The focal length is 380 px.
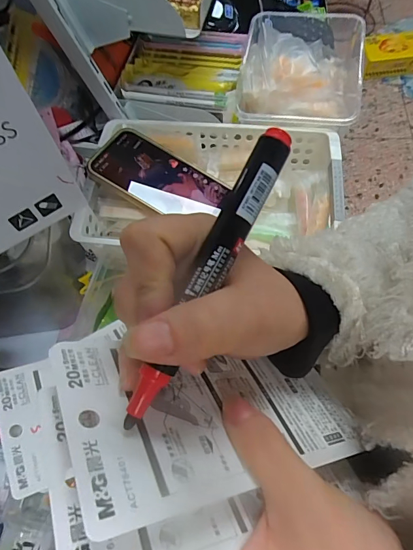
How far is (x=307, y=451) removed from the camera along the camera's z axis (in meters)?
0.18

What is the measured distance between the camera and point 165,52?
1.547 feet

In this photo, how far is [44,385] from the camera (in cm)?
27.9

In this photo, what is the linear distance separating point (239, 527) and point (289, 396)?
0.242 feet

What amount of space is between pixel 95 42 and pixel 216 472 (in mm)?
393

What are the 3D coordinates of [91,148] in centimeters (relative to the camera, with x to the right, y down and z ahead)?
(-15.0, -16.5, 49.8)

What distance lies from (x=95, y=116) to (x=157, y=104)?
0.11 m

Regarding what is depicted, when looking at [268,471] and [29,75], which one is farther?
[29,75]

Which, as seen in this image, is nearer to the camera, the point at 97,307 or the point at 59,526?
the point at 59,526

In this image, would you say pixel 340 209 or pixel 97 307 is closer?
pixel 340 209

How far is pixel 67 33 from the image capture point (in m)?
0.36

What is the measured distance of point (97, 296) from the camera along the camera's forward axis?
1.362 ft

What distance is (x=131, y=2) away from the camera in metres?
0.33

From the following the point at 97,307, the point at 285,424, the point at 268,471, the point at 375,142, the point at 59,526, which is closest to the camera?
the point at 59,526

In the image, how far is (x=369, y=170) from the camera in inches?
64.72

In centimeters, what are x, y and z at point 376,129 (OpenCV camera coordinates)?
(77.7, -66.3, 174.2)

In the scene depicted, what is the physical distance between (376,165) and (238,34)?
4.508 ft

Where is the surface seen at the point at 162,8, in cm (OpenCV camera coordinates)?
(-3.9, -23.7, 33.9)

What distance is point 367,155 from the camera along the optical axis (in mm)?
1679

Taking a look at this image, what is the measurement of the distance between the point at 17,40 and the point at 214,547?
542 millimetres

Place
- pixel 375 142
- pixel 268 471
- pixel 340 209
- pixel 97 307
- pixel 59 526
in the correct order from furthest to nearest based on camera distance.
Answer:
pixel 375 142
pixel 97 307
pixel 340 209
pixel 268 471
pixel 59 526

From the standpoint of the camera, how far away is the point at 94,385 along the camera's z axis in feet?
0.54

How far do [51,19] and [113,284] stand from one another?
10.16 inches
